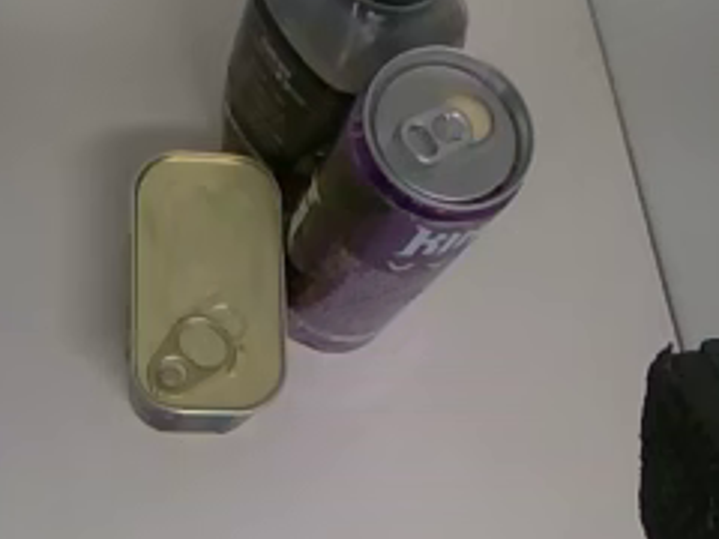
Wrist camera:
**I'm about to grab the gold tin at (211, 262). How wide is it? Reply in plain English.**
The true width of the gold tin at (211, 262) is 2 inches.

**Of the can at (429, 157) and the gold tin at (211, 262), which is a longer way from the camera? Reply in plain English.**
Out of the can at (429, 157) and the gold tin at (211, 262), the one further from the camera is the gold tin.

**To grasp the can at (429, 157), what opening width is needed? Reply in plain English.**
The can at (429, 157) is roughly 2 inches across.

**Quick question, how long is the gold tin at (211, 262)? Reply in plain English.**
From one end to the other, the gold tin at (211, 262) is roughly 4 inches.

